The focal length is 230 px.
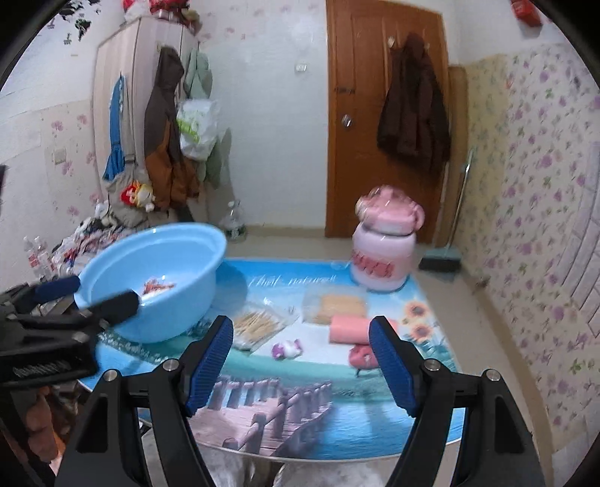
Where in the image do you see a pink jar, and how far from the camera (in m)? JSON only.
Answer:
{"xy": [382, 248], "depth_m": 0.331}

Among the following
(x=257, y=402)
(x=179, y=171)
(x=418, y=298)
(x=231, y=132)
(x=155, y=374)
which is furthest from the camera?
(x=231, y=132)

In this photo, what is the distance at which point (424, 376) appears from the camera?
0.065 m

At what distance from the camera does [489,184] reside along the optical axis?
98.3cm

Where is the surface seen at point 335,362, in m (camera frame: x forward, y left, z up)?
(0.253, -0.041, -0.125)

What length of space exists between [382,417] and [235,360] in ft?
0.593

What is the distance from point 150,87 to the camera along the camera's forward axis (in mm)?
792

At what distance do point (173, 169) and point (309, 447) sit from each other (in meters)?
1.286

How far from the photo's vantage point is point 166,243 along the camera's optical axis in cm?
38.5

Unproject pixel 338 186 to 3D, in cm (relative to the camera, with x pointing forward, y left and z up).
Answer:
(160.8, -27.6, 51.5)

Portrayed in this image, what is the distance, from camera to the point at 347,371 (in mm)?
240

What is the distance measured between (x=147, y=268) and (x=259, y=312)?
9.82 inches

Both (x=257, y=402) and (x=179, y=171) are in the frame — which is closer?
(x=257, y=402)

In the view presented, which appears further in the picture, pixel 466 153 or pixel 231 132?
pixel 231 132

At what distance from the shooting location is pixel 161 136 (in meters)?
0.882

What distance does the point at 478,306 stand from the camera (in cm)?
104.4

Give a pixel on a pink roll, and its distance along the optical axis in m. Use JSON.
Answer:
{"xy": [351, 329], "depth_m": 0.266}

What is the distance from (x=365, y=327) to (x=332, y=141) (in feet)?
4.887

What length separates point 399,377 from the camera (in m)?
0.073
